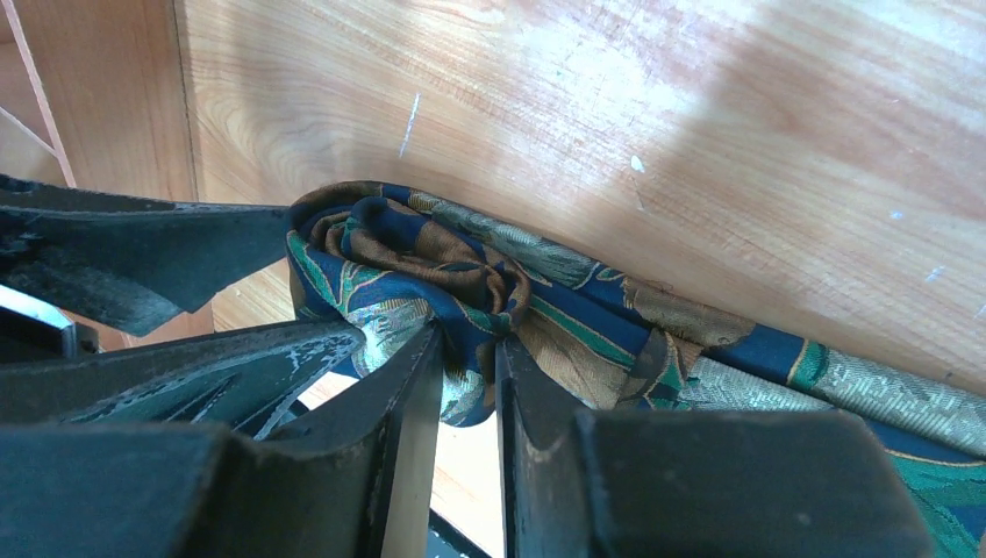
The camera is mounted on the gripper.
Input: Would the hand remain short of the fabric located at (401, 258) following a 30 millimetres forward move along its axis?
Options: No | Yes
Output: No
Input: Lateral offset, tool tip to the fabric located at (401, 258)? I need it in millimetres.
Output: left by 18 millimetres
